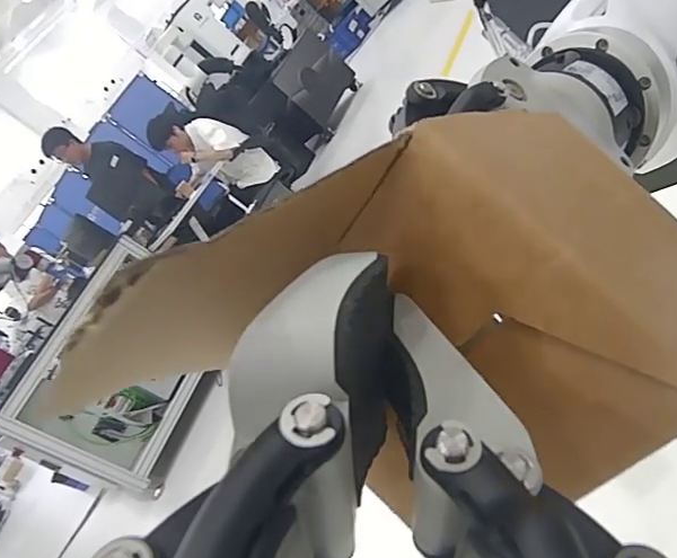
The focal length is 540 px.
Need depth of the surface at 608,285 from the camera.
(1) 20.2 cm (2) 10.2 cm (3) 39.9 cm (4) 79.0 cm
2
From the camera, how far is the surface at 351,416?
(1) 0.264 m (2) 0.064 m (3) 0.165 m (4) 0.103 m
4
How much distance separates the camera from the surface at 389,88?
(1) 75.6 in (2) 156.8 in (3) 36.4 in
2
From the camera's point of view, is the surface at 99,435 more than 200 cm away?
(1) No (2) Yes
2
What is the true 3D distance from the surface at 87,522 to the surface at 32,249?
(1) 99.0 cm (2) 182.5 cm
2
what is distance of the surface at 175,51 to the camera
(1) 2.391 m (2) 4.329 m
2
